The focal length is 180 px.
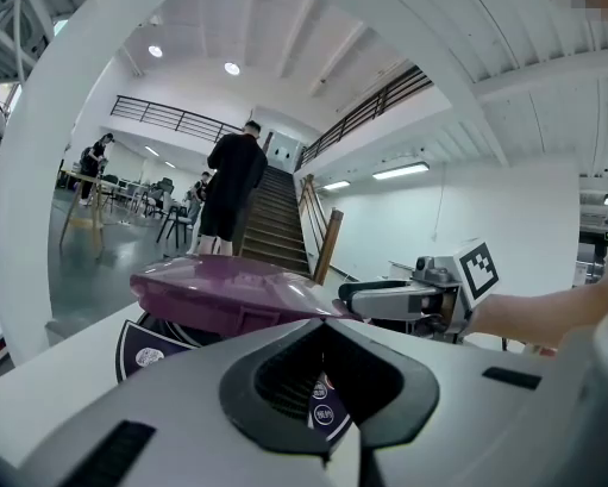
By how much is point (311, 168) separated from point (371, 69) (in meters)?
3.910

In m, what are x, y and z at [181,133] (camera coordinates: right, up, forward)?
(-4.173, 3.562, 4.820)

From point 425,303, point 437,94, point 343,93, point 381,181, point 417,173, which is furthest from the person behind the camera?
point 343,93

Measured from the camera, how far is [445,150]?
6.674 ft

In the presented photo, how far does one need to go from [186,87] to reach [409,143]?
734.9 cm

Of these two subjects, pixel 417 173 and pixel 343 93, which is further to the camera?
pixel 343 93

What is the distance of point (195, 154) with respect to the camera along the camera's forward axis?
5.263m

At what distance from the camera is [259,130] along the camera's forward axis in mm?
1668

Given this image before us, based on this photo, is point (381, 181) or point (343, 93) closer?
point (381, 181)

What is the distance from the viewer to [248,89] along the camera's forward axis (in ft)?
17.211

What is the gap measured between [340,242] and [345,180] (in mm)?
1669

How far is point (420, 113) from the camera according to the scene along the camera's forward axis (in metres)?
1.497

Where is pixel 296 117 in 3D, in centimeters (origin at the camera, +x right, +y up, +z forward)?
(-34.7, 484.3, 599.8)

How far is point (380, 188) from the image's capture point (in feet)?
12.421

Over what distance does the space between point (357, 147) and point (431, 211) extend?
5.378 feet

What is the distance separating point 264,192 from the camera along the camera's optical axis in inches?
173.31

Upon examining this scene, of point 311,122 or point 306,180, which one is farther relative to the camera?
point 311,122

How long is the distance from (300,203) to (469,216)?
3657 mm

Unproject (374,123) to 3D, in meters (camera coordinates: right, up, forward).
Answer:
(1.085, 1.894, 2.349)

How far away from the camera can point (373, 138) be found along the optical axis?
2.302 m

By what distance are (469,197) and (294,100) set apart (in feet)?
22.594

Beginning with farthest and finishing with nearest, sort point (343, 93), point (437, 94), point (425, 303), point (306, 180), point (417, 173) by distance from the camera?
point (343, 93)
point (306, 180)
point (417, 173)
point (437, 94)
point (425, 303)

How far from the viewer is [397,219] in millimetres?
3160
